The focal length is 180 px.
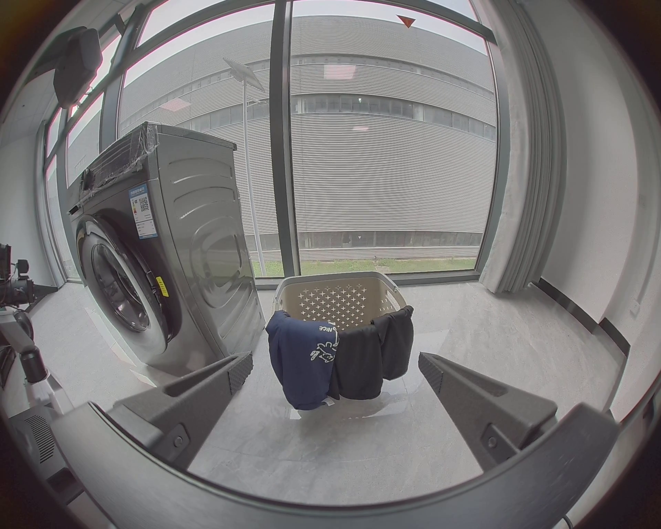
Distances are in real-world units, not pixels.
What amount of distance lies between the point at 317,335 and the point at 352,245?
2.713ft

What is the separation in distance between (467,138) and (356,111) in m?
0.76

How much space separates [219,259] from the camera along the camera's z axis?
0.49 meters

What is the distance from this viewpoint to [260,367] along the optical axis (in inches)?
25.68

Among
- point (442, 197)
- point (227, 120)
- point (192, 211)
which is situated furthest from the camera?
point (442, 197)

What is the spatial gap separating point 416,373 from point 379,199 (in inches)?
36.56

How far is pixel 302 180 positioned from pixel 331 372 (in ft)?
3.11

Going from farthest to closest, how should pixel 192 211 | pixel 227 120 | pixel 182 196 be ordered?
pixel 227 120 > pixel 192 211 > pixel 182 196

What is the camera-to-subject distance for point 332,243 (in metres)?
1.14

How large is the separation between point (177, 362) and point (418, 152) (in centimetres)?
155.0

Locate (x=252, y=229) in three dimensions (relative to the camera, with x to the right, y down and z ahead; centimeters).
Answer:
(-48.9, -21.5, 105.0)

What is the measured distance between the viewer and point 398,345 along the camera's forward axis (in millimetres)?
445

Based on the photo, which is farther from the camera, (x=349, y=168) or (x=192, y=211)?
(x=349, y=168)

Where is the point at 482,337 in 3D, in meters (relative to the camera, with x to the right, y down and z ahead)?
(0.781, 0.377, 0.712)

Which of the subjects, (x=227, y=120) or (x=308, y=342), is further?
(x=227, y=120)

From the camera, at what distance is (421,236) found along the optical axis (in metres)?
1.14

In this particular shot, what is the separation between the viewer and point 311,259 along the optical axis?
1.18 metres

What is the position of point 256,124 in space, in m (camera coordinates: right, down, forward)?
(-0.400, -0.750, 0.771)

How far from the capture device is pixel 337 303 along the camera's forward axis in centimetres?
69.2

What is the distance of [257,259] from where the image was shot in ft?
3.76

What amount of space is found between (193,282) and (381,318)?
1.582 ft

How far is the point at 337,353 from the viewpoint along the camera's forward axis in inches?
16.54
